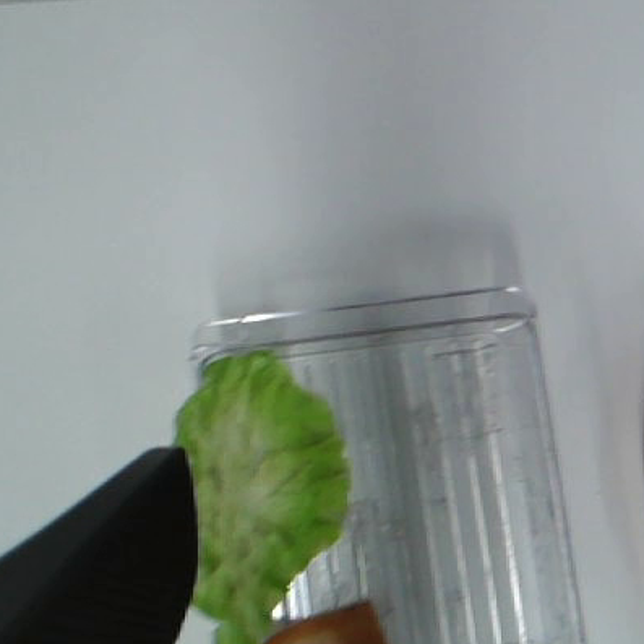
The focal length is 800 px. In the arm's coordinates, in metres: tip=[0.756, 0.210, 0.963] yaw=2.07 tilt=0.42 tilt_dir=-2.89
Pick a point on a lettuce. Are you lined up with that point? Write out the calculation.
Lettuce: pixel (260, 438)
Spot straight below the gripper: (357, 385)
Gap right in the image ≈ -0.039 m
Gap up in the image ≈ -0.020 m
Image right, in the arm's axes = (cos(yaw), sin(yaw)) = (cos(2.07), sin(2.07)) = (-0.479, 0.878)
Image up, in the arm's axes = (-sin(yaw), cos(yaw)) = (-0.878, -0.479)
Move = gap right * image right + gap up * image up = -0.039 * (-0.479, 0.878) + (-0.020) * (-0.878, -0.479) = (0.036, -0.025) m
Target = tip + move = (0.756, 0.210) + (0.036, -0.025) = (0.792, 0.185) m
Distance to move = sqrt(0.036^2 + (-0.025)^2) = 0.044 m
Lined up (within 0.02 m)? 0.044 >= 0.02, so no
